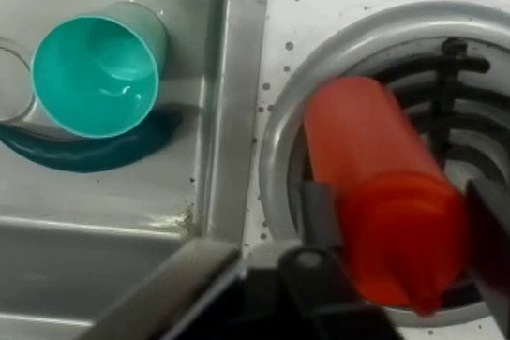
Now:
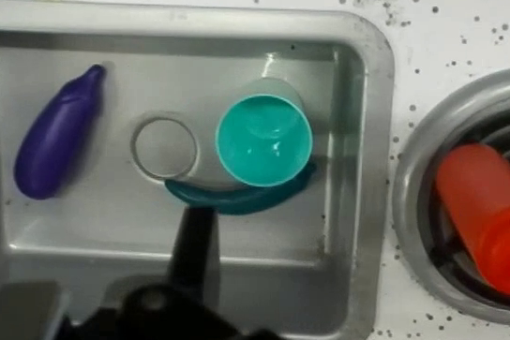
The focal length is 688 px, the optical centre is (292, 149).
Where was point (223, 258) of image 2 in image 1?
[64, 223]
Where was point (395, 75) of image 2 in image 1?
[267, 1]
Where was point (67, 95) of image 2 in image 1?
out of view
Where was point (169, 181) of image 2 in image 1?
out of view
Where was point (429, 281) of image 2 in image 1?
hidden
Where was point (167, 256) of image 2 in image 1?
out of view
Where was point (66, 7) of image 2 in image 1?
out of view
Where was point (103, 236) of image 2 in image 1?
out of view
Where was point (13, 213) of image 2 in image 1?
out of view
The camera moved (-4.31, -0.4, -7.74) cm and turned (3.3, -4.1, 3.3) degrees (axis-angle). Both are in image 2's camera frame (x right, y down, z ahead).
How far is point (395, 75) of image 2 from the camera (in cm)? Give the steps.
Match in image 1: (267, 1)
Lens distortion: small
Corrected for the turn = (267, 1) rotated by (-3.3, 4.1, -3.3) degrees = (309, 42)
Disparity in x = 309 - 395 = -86 px
Pixels from centre = 309 - 292 = 17 px
Depth = (focal length * move right - pixels from centre * move ahead) / disparity = (688 * (-4.31) - 17 * (-7.74)) / (-86) = (-2965.28 - (-131.58)) / (-86) = -2833.7 / (-86) = 32.9 cm
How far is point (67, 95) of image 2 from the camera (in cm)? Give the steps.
Match in image 1: out of view, so can't triangulate
Estimated depth ~ 40.3 cm
